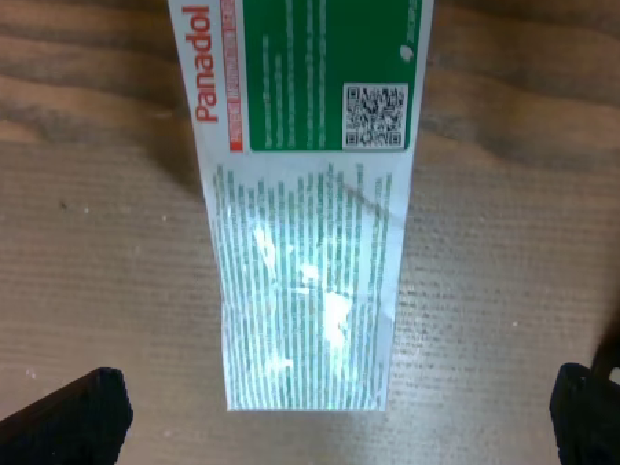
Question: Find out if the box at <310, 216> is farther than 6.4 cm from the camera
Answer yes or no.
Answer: yes

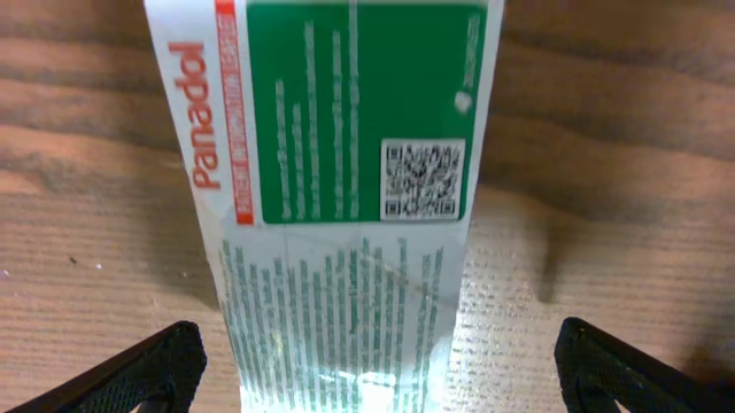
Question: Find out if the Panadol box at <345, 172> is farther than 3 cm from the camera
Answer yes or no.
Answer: yes

